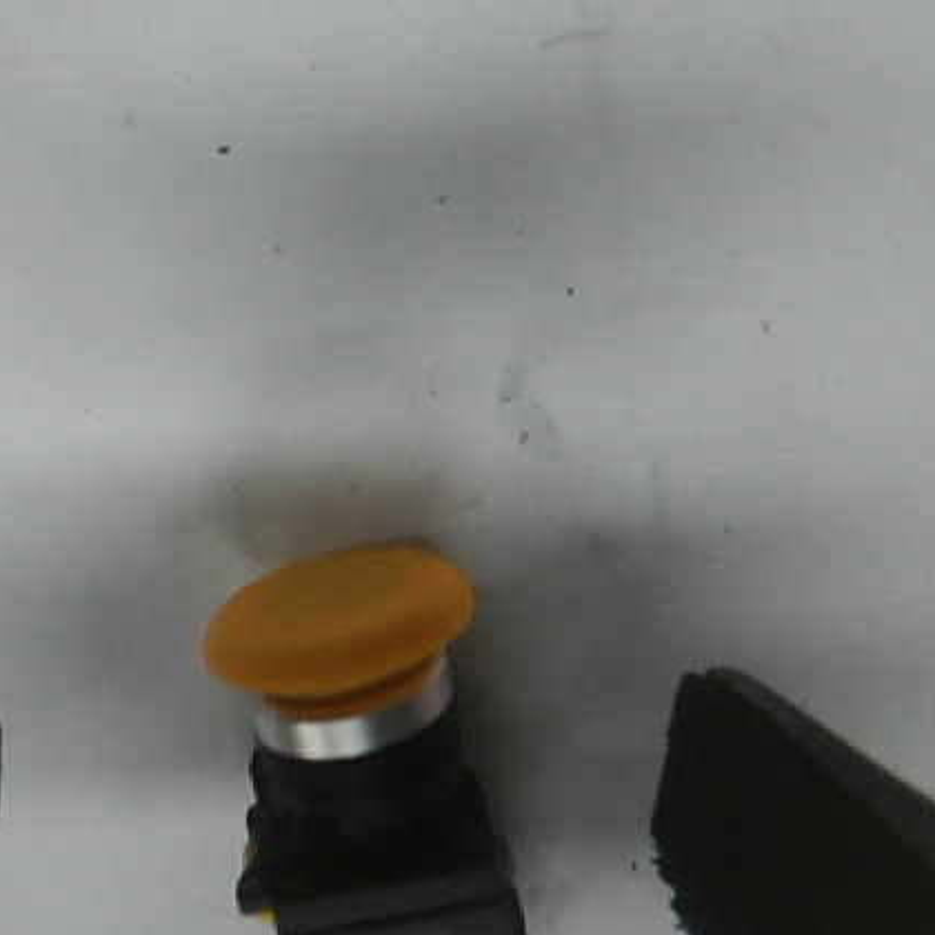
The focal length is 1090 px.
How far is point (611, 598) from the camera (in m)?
0.173
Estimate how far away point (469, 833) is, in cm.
15.4
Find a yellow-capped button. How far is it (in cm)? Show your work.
Location: (334, 631)
Opposite edges: (209, 666), (472, 601)
Apparent span = √((472 − 209)² + (666 − 601)²) = 271 px
Real span ≈ 3.8 cm
Distance = focal length × real span ÷ apparent span = 1090 × 3.8 ÷ 271 = 15.3 cm
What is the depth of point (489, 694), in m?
0.176
